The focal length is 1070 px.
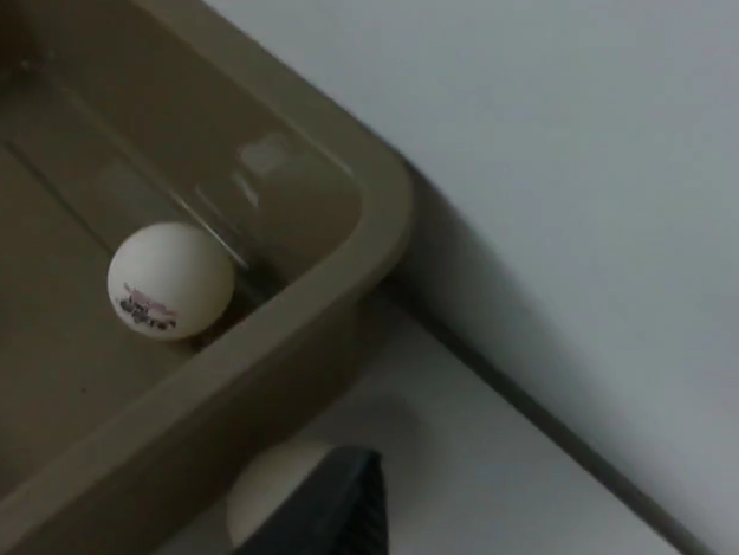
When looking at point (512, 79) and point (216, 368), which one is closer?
point (512, 79)

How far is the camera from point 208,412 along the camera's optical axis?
10.58 inches

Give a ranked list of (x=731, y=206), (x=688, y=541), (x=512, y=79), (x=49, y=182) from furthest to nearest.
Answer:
1. (x=49, y=182)
2. (x=688, y=541)
3. (x=512, y=79)
4. (x=731, y=206)

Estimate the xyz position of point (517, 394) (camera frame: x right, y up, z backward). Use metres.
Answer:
(0.049, -0.039, -0.357)

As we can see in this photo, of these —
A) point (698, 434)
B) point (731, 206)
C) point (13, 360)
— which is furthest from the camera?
point (13, 360)

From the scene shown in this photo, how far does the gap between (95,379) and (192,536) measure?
7.3 cm

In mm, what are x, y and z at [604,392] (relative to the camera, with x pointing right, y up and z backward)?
(65, -32, -293)

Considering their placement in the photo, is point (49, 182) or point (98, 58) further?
point (49, 182)

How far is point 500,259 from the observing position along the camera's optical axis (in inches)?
11.42

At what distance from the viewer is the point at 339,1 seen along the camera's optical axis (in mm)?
262

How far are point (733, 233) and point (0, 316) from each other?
0.30 metres

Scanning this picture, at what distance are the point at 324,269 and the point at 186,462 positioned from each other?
2.79 inches

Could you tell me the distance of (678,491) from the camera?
299 mm

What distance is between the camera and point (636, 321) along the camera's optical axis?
0.25 meters

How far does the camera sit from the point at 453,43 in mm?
227

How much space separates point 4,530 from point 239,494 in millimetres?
94

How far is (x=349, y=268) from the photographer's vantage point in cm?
28.1

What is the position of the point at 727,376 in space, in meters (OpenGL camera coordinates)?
(0.078, -0.022, -0.227)

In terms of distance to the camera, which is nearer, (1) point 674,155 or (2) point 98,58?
(1) point 674,155

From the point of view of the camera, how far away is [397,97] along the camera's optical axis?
274 mm

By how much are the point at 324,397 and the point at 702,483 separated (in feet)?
0.42

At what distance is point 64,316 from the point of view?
409mm

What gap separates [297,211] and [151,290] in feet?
0.19
